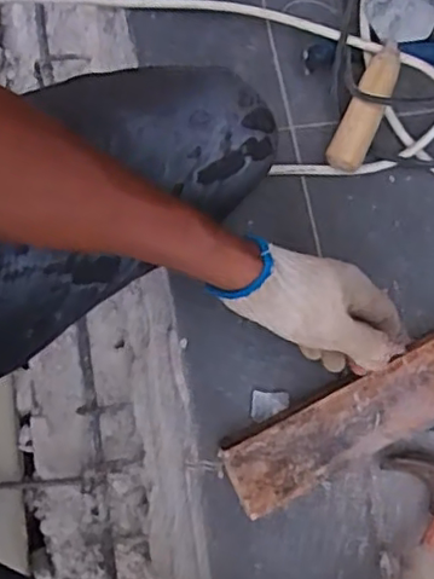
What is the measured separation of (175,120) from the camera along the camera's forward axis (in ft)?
1.685

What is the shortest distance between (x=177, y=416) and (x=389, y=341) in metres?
0.199

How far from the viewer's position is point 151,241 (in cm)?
47.9

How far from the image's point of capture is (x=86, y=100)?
19.96 inches

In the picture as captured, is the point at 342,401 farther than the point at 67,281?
Yes

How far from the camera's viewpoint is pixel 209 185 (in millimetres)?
539

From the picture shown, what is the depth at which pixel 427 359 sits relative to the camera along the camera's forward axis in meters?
0.623

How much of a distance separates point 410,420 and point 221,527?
0.593 ft

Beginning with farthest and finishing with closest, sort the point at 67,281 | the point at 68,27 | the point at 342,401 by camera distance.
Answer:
the point at 68,27
the point at 342,401
the point at 67,281

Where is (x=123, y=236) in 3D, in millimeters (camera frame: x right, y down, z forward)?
(-62, -37, 469)

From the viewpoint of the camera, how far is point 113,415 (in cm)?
74.6

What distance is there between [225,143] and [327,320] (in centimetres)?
15.3

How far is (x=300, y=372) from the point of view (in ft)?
2.139

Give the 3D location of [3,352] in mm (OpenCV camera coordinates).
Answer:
(-152, 42, 508)

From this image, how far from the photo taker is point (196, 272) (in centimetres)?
50.4

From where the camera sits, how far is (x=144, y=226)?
468mm

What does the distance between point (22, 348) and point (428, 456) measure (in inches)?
14.25

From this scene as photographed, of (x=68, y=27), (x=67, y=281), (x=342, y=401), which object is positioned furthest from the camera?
(x=68, y=27)

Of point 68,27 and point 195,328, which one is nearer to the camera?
point 195,328

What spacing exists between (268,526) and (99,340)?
0.253 m

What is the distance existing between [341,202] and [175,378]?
0.229 meters

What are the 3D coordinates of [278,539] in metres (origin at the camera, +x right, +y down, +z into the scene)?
(0.051, 0.203, 0.629)
